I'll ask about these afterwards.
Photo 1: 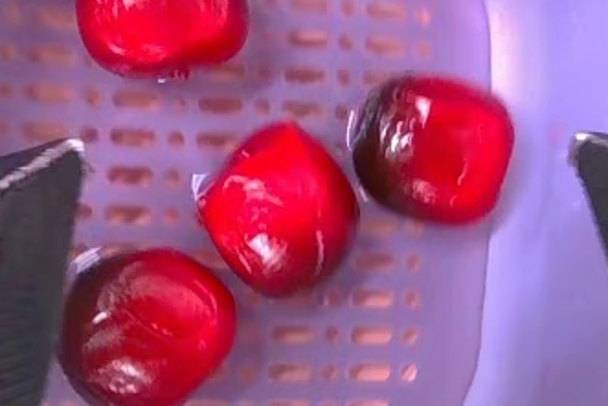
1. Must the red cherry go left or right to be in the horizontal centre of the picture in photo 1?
right
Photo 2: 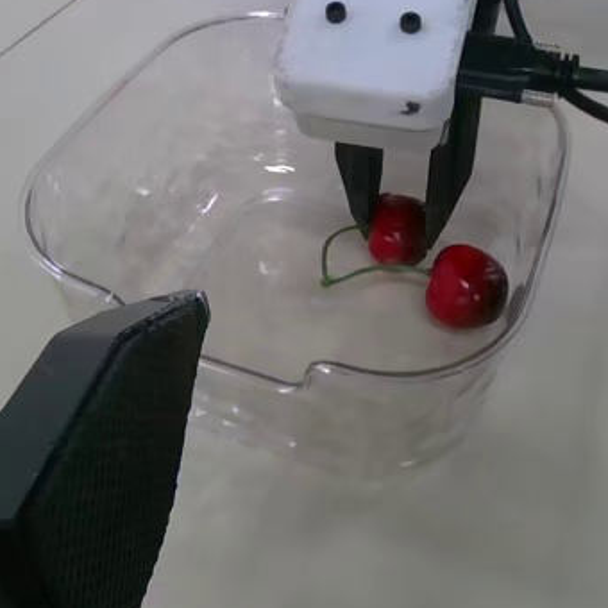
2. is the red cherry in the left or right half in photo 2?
right
